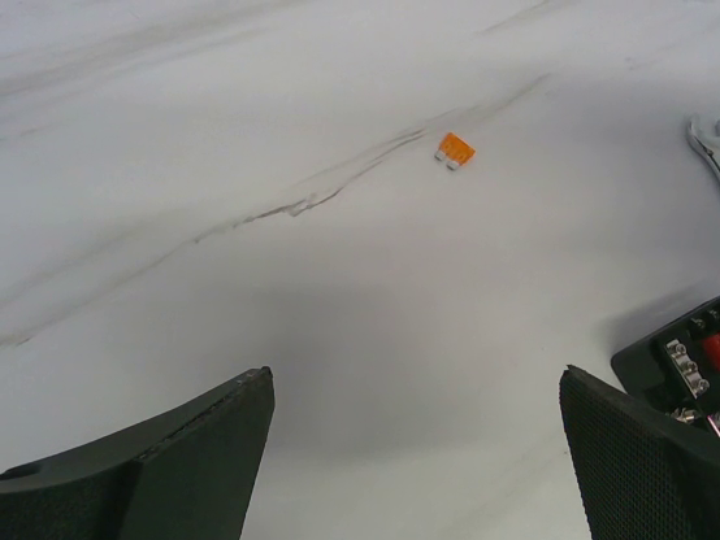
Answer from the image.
From the end effector fingertips to the wrench it is 0.31 meters.
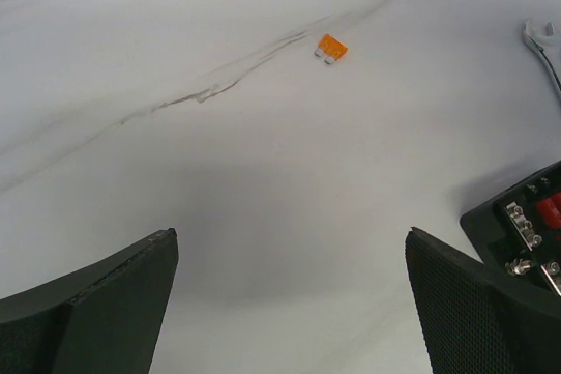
From the end effector fingertips to the wrench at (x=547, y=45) it is 0.31 meters.
